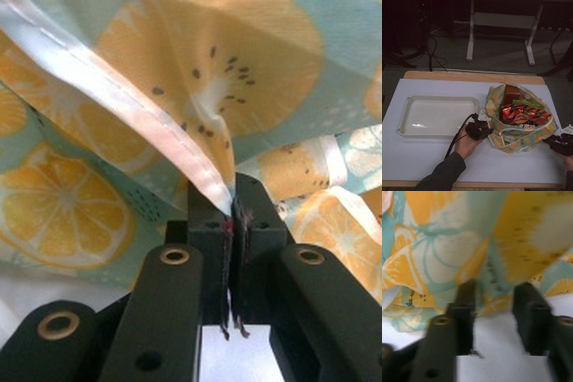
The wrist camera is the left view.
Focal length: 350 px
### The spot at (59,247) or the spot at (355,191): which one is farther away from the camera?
the spot at (355,191)

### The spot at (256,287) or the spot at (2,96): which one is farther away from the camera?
the spot at (2,96)

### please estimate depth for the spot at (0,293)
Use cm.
around 12.1 centimetres

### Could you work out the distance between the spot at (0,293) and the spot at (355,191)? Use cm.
around 13.4 centimetres

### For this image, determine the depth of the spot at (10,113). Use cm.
around 12.0 centimetres

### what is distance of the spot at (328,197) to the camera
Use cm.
around 12.1 centimetres

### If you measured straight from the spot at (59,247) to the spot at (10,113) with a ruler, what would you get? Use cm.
around 5.2 centimetres

